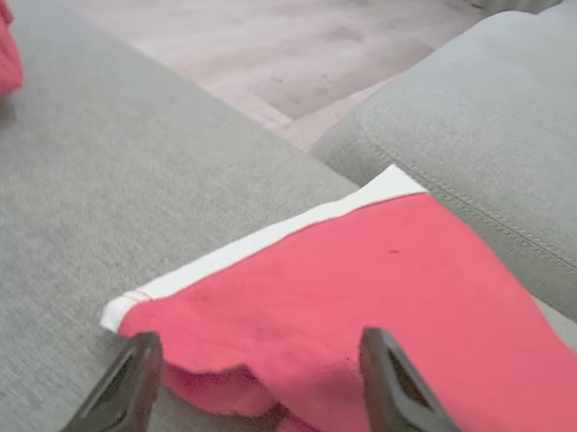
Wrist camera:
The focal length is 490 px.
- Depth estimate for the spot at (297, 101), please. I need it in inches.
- Looks like 52.6 inches.
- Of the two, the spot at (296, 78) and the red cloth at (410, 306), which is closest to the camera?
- The red cloth at (410, 306) is the nearer one.
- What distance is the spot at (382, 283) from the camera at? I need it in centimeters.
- It's about 18.0 centimeters away.
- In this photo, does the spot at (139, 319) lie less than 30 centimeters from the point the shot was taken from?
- yes
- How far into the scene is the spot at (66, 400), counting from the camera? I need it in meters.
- 0.135 meters.
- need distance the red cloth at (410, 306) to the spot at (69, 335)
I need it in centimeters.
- 11.6 centimeters
